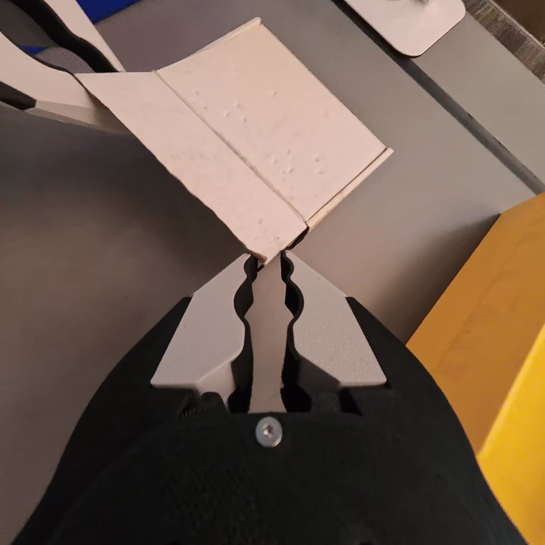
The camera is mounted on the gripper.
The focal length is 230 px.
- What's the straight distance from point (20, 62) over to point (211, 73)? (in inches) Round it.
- about 4 inches
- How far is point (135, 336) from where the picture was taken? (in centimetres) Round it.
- about 18 centimetres
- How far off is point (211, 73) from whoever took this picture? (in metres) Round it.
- about 0.16 metres
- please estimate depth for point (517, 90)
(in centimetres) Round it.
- about 31 centimetres
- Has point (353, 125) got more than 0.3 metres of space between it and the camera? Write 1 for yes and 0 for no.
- 0
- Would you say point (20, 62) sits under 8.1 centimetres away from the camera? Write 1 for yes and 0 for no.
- 0
